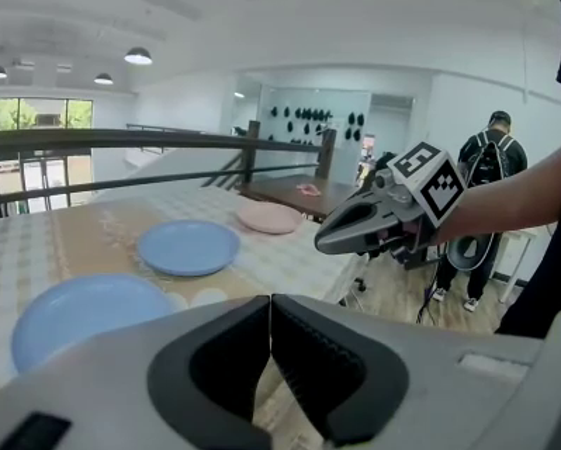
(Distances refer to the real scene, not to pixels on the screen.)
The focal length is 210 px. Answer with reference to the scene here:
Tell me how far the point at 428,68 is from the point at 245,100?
4053 mm

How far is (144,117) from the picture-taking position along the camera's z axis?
474.7 centimetres

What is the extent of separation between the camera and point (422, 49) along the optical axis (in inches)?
69.29

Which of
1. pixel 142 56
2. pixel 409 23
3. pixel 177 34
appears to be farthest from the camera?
pixel 177 34

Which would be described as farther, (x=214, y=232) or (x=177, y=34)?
(x=177, y=34)

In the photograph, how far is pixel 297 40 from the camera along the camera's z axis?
2429mm

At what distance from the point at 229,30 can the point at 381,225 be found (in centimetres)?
443.9

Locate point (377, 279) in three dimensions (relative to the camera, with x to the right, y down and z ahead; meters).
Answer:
(0.878, 0.510, 1.872)

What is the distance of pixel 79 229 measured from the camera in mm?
473

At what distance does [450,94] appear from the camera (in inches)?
72.80

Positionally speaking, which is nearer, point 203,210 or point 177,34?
point 203,210

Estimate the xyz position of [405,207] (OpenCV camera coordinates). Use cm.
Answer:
(15.0, -1.7, 23.7)

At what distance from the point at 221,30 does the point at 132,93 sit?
139.32 inches

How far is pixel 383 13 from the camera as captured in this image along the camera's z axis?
1.756 m

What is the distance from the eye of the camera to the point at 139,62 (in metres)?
2.778

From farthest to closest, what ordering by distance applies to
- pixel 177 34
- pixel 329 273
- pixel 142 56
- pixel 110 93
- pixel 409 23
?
pixel 110 93, pixel 177 34, pixel 142 56, pixel 409 23, pixel 329 273

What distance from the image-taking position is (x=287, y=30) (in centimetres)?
241.6

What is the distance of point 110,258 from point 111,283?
0.129 meters

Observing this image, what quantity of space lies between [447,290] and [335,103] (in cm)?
382.7

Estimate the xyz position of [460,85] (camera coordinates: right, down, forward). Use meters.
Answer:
(2.158, -1.536, 1.738)

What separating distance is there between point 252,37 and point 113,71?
429.5 cm

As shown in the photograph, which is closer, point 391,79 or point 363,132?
point 391,79

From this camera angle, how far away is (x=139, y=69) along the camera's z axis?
14.017 feet
